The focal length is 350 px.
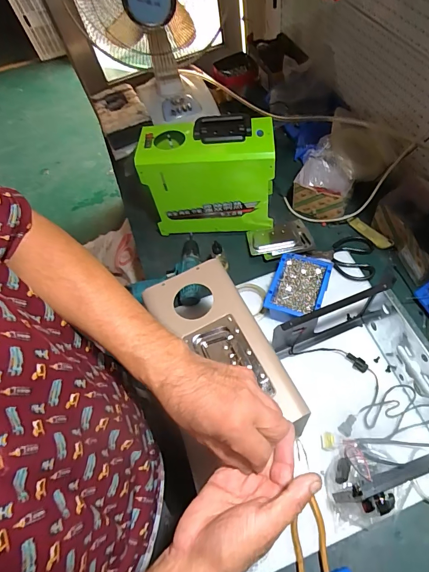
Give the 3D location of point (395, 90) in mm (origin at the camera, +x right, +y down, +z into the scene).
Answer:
(459, -492, 826)

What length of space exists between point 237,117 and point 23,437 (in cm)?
72.1

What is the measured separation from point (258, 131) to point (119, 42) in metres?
0.492

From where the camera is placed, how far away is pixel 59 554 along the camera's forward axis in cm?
24.4

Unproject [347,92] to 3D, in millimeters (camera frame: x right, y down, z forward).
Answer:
(410, -585, 1010)

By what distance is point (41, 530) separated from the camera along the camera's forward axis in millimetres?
236

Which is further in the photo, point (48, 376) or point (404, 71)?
point (404, 71)

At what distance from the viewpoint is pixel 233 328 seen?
19.68 inches

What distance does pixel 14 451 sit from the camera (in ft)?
0.781

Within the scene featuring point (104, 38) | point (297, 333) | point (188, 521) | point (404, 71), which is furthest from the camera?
point (104, 38)

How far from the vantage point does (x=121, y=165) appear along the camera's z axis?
1.061 m

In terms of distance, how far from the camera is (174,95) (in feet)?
3.749

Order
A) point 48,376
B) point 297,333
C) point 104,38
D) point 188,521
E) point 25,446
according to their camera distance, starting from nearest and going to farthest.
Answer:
point 25,446, point 48,376, point 188,521, point 297,333, point 104,38

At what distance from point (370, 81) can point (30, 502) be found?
3.565ft

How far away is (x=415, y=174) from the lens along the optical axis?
825mm

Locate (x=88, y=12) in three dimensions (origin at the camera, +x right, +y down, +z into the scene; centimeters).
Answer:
(-29.6, -66.1, 86.4)

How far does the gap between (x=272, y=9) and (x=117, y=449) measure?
147.8cm

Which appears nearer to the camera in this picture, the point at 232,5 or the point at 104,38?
the point at 104,38

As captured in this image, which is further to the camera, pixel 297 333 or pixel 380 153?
pixel 380 153

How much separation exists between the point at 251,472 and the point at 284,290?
0.453 metres

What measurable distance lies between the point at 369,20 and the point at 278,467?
0.998 m

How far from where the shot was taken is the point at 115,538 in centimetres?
32.6

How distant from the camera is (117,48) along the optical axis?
3.184ft
